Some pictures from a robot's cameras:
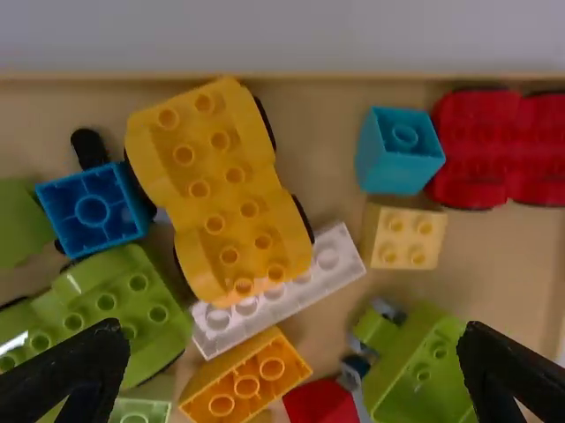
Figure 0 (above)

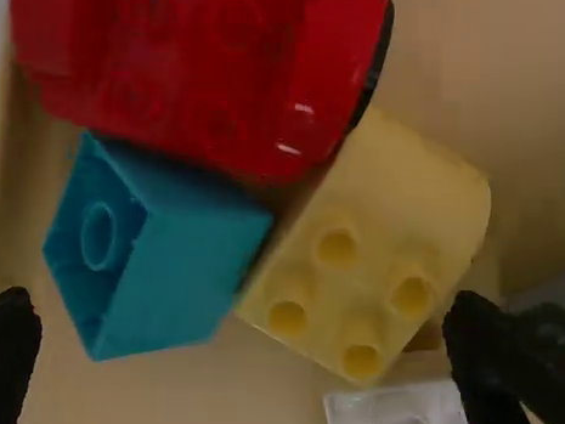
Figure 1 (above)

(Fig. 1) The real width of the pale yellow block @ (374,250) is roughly 3.4 centimeters.
